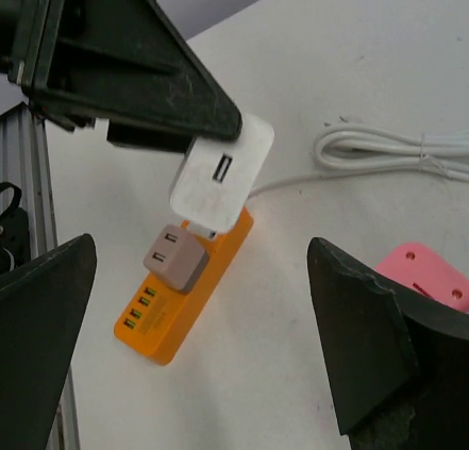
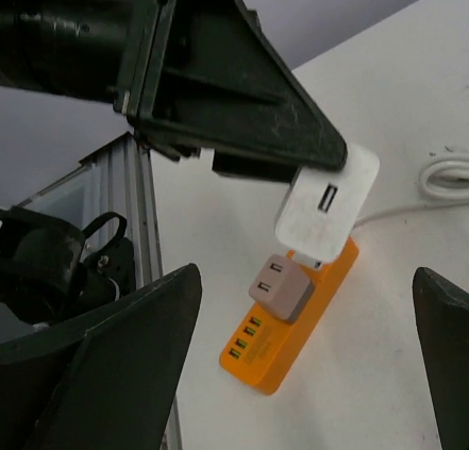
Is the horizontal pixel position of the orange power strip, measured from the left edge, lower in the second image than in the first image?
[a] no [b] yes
[a] no
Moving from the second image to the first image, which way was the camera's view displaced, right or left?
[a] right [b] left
[a] right
